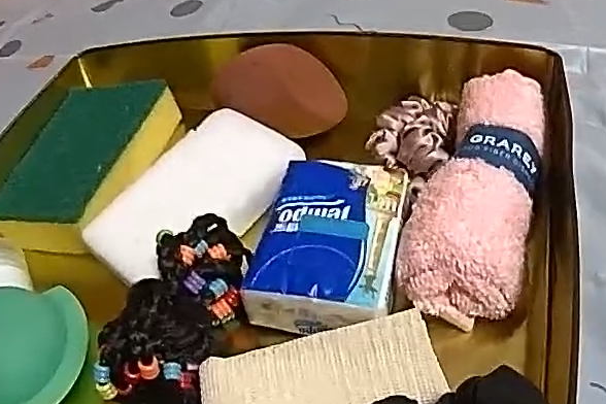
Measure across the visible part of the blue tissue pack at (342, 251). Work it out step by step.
Actual size ≈ 5.2 cm
Edges: (259, 238), (394, 259)
Size in pixels = √((394 − 259)² + (259 − 238)²) = 137 px
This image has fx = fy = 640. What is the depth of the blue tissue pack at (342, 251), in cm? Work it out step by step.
Distance = focal length × actual size / size in pixels = 640 × 5.2 / 137 = 24.3 cm
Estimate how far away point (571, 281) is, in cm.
19.8
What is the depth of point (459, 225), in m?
0.225
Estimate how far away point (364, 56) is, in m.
0.311
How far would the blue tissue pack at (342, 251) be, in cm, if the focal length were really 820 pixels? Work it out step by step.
Distance = focal length × actual size / size in pixels = 820 × 5.2 / 137 = 31.1 cm
